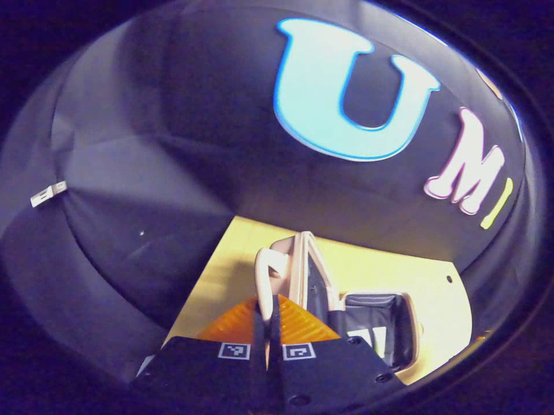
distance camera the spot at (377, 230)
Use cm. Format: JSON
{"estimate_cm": 50.9}
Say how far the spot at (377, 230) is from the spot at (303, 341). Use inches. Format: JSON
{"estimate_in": 20.8}
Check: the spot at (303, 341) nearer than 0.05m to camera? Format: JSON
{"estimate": false}
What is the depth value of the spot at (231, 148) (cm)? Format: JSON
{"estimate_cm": 33.9}
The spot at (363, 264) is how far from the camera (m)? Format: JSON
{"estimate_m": 0.550}
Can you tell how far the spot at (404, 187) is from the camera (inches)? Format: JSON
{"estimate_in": 14.8}
